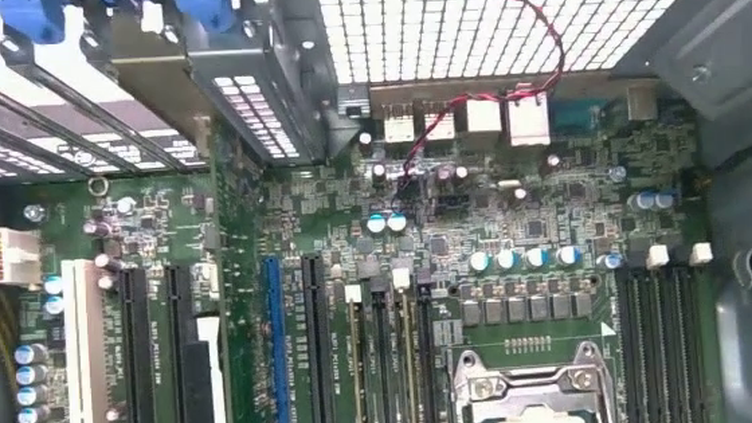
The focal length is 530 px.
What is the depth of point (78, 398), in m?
0.22
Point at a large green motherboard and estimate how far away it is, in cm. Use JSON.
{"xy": [384, 308], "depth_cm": 23.9}
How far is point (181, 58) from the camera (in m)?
0.14
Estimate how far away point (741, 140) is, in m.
0.22
